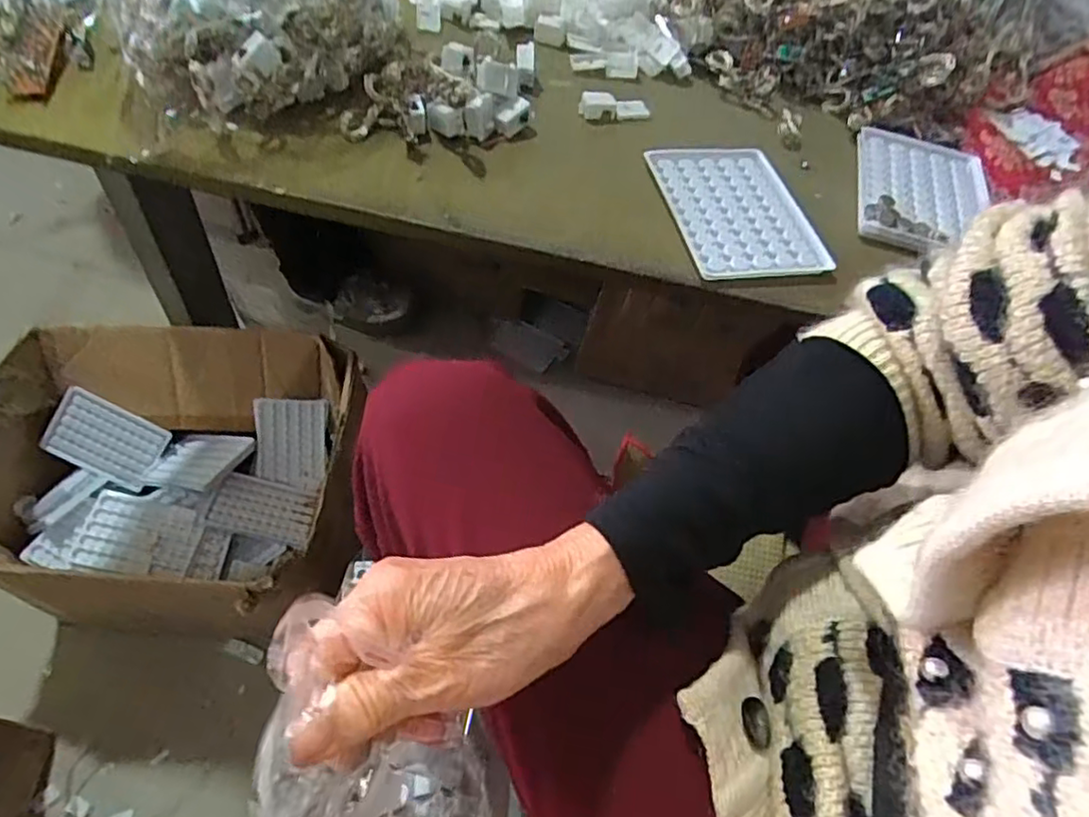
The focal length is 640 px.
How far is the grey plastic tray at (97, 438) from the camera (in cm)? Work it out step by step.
Edge pixels: (55, 410), (159, 460)
True span ≈ 15.0 cm
Apparent span = sqrt((159 - 55)^2 + (460 - 410)^2) = 115 px
Depth = focal length * true span / apparent span = 640 * 15.0 / 115 = 83.5 cm
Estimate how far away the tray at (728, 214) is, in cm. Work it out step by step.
Edge pixels: (644, 154), (835, 269)
True span ≈ 15.3 cm
Apparent span = sqrt((835 - 644)^2 + (269 - 154)^2) = 223 px
Depth = focal length * true span / apparent span = 640 * 15.3 / 223 = 43.9 cm
